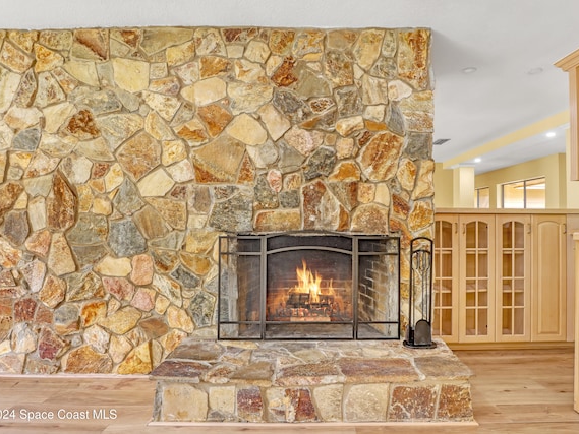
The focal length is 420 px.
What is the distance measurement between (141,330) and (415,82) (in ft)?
8.07

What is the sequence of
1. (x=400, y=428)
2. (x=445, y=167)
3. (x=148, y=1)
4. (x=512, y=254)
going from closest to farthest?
(x=400, y=428), (x=148, y=1), (x=512, y=254), (x=445, y=167)

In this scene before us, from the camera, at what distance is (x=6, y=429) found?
218 cm

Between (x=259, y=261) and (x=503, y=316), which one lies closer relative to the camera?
(x=259, y=261)

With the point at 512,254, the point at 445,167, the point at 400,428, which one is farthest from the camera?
the point at 445,167

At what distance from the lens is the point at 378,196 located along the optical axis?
2.72 m

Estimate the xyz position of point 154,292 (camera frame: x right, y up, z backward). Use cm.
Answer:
(-90, -50, -280)

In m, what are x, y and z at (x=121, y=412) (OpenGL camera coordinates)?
(-0.93, -1.08, -2.34)

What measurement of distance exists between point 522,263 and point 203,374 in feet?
9.02

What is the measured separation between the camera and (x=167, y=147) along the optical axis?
2793 mm

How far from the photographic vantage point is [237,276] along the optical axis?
9.55 ft

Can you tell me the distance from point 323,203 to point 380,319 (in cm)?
94

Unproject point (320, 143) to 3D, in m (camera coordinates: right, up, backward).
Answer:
(0.20, 0.48, -2.74)

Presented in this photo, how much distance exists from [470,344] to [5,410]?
3260 mm

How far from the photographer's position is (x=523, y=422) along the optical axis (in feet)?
7.22

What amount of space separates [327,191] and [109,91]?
5.28 ft

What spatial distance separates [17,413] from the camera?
2.34 metres

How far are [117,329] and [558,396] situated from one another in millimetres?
2848

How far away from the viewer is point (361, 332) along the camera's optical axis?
285cm

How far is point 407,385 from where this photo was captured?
2.16 metres

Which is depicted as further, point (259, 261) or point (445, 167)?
point (445, 167)

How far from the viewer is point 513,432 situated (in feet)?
6.87

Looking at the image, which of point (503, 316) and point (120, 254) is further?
point (503, 316)
